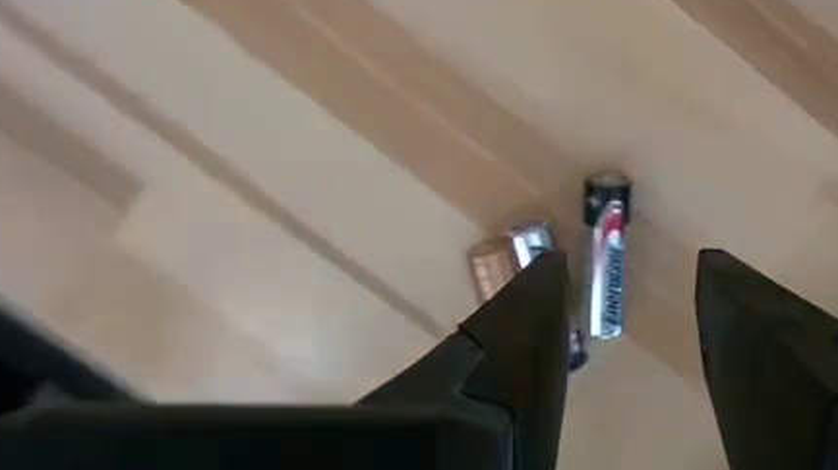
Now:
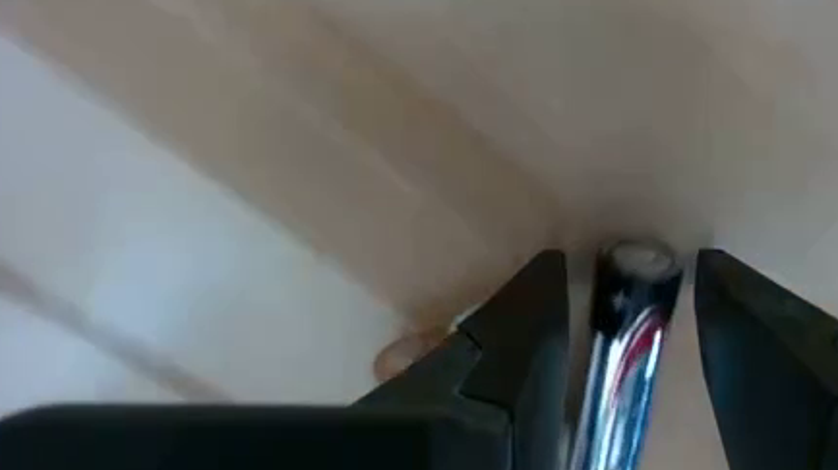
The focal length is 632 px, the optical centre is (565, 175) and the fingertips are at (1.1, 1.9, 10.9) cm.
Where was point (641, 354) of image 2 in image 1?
[612, 234]
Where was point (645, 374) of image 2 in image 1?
[617, 246]
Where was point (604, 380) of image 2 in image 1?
[591, 253]
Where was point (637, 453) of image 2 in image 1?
[618, 305]
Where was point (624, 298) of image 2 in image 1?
[597, 200]
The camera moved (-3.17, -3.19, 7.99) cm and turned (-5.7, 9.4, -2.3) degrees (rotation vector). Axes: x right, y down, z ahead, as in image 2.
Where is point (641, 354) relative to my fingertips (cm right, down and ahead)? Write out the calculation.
Match in image 1: (612, 234)
Lens distortion: small
Corrected for the turn = (612, 234) rotated by (5.7, -9.4, 2.3) degrees = (507, 171)
Shift in y = 171 - 354 = -183 px
Pixels from centre = 171 - 175 = -4 px
Depth = (focal length × move down - pixels from centre × move ahead) / shift = (632 × (-3.19) - (-4) × 7.99) / (-183) = (-2016.08 - (-31.96)) / (-183) = -1984.12 / (-183) = 10.8 cm
Right of the camera = (x - centre x) × depth / focal length = (641 - 565) × 10.8 / 632 = 1.3 cm
Down from the camera = (y - centre y) × depth / focal length = (354 - 175) × 10.8 / 632 = 3.1 cm
Offset = (right, down, depth) - fingertips = (1.3, 3.1, 10.8) - (1.1, 1.9, 10.9) = (0.2, 1.2, -0.1) cm
Would the fingertips close on that exact spot? maybe
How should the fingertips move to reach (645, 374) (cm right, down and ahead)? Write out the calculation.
Match in image 1: (617, 246)
Lens distortion: small
Corrected for the turn = (617, 246) rotated by (5.7, -9.4, 2.3) degrees = (511, 183)
Shift in y = 183 - 374 = -191 px
Pixels from centre = 183 - 175 = 8 px
Depth = (focal length × move down - pixels from centre × move ahead) / shift = (632 × (-3.19) - 8 × 7.99) / (-191) = (-2016.08 - 63.92) / (-191) = -2080 / (-191) = 10.9 cm
Right of the camera = (x - centre x) × depth / focal length = (645 - 565) × 10.9 / 632 = 1.4 cm
Down from the camera = (y - centre y) × depth / focal length = (374 - 175) × 10.9 / 632 = 3.4 cm
Offset = (right, down, depth) - fingertips = (1.4, 3.4, 10.9) - (1.1, 1.9, 10.9) = (0.3, 1.5, 0.0) cm
Would the fingertips close on that exact spot? maybe
